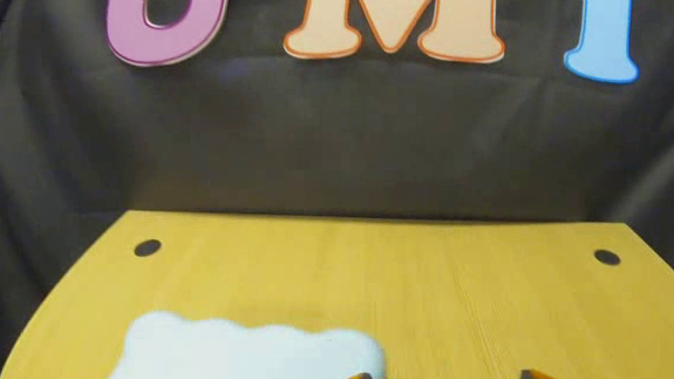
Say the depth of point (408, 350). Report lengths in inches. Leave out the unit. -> 15.4
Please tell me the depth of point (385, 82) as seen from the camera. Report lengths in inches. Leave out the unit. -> 22.0
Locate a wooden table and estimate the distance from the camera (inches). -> (430, 289), 19.2 in
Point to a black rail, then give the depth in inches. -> Black rail not found.
